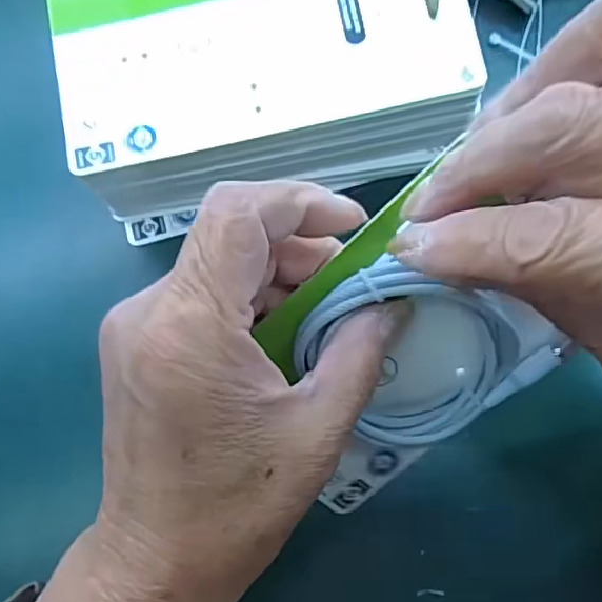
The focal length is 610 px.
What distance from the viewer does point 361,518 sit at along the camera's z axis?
27.2cm

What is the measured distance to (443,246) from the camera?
0.174 metres

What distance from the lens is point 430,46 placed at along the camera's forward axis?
27.8cm

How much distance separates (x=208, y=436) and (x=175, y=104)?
0.544ft

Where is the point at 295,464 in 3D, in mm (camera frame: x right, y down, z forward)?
(-2, 51, 180)

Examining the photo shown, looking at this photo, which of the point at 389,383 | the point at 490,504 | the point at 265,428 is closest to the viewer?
the point at 265,428

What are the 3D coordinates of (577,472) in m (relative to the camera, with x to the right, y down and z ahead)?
(0.125, 0.079, 0.269)

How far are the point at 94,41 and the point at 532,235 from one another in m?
0.220

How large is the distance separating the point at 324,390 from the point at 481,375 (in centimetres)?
8.0

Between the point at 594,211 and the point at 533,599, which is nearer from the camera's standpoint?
the point at 594,211

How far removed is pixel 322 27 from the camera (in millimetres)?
281

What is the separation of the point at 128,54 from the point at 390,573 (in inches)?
10.18

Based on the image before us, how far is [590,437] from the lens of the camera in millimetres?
272

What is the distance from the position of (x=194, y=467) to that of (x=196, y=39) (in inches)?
7.81

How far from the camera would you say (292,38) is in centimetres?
28.1

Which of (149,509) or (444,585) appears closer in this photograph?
(149,509)

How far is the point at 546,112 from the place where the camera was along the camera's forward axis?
0.501 ft

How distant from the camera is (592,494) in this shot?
0.871ft

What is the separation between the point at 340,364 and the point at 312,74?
0.141 metres

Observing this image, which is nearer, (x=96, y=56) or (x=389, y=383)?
(x=389, y=383)

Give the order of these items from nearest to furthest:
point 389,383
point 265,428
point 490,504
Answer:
point 265,428
point 389,383
point 490,504

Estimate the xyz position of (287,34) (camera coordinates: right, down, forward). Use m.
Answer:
(-0.006, -0.112, 0.281)

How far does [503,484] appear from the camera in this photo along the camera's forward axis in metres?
0.272
